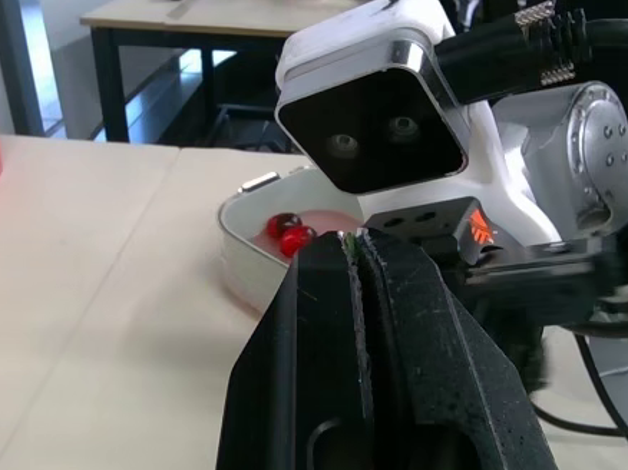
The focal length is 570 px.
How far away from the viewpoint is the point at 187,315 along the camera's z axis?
1.464 feet

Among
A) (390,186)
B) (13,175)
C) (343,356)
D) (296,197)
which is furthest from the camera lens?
(13,175)

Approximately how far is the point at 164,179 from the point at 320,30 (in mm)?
512

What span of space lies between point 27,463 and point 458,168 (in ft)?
1.024

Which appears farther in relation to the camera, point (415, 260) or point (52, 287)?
point (52, 287)

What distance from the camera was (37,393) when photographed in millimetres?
377

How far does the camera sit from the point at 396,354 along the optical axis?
64 millimetres

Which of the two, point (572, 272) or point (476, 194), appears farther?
point (476, 194)

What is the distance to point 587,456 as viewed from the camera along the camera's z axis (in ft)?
1.155

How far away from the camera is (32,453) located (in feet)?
1.114

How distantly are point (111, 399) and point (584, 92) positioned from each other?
0.329 m

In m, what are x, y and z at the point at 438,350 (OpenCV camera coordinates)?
(0.014, 0.013, 0.065)

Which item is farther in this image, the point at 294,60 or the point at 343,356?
the point at 294,60

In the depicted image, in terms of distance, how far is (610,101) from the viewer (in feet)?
0.791

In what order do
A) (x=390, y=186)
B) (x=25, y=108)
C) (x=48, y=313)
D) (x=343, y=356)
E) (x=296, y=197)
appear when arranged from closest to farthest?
(x=343, y=356)
(x=390, y=186)
(x=48, y=313)
(x=296, y=197)
(x=25, y=108)

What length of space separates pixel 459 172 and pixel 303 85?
5.4cm

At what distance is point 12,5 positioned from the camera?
1.070 meters

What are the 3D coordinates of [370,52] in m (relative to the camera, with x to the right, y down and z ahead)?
(0.014, -0.044, 0.137)

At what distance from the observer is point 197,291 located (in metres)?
0.471

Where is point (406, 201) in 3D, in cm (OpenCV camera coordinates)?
(2.8, -1.0, 17.2)

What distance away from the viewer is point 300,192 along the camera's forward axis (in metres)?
0.526

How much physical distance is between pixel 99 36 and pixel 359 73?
1272 millimetres

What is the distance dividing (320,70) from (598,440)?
1.072 feet
